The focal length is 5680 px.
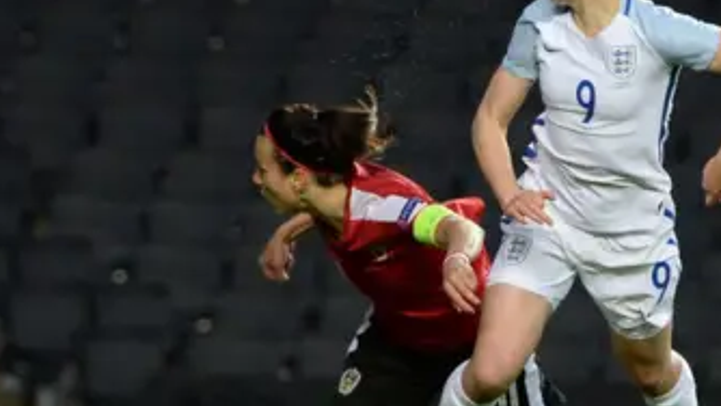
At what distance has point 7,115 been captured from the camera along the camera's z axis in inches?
1307

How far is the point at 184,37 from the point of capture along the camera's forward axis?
3452 cm

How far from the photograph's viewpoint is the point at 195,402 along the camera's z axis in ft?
96.0

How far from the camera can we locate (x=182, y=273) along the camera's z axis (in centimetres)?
3201

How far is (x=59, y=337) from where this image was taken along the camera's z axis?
3118cm

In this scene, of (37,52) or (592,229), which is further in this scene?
(37,52)

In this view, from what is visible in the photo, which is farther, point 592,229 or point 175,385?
point 175,385

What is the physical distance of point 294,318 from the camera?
31.6m

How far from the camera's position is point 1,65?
110ft

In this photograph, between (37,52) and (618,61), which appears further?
(37,52)

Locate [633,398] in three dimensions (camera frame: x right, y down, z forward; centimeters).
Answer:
(144, 103, 3003)

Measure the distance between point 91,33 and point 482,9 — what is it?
2539 millimetres

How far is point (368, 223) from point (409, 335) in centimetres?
61

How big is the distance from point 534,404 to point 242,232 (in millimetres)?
15315

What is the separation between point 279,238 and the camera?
57.4 feet

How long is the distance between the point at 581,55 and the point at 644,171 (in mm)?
446

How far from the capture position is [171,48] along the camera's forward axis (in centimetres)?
3439

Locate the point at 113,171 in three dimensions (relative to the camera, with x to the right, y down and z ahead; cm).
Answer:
(-143, -18, 3292)

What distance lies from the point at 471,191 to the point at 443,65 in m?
1.89

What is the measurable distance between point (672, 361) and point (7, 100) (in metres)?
16.0

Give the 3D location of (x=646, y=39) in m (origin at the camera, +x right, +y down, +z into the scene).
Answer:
(0.84, -0.48, 16.64)
